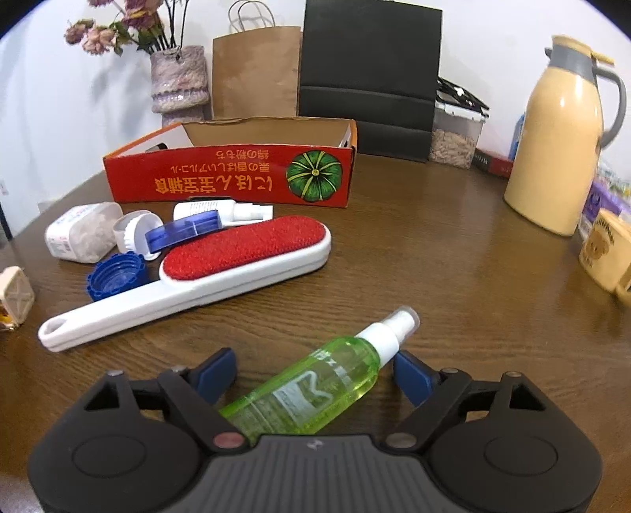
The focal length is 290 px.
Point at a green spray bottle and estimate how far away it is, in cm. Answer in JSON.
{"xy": [316, 391], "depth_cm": 10.8}
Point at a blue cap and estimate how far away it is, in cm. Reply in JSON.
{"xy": [116, 276], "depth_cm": 19.4}
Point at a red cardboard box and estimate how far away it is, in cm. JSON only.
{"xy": [233, 177], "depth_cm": 30.0}
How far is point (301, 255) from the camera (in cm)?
20.4
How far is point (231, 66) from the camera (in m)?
0.47
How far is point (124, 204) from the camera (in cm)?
32.8
